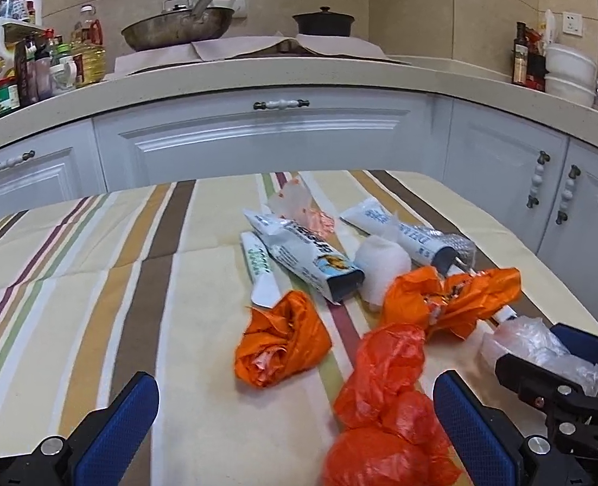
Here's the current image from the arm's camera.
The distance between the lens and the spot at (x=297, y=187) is 304mm.
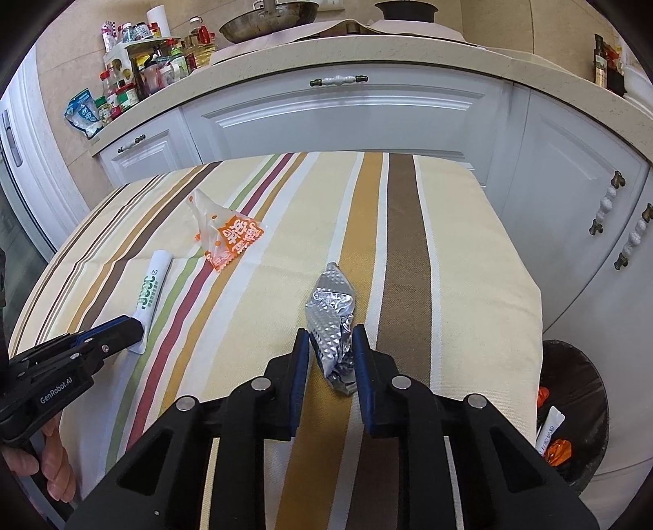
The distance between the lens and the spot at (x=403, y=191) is 223mm.
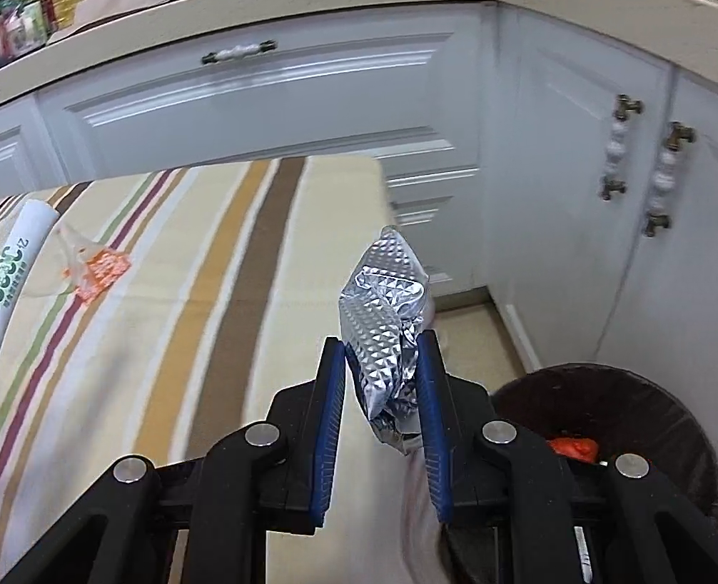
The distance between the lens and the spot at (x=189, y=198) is 397mm.
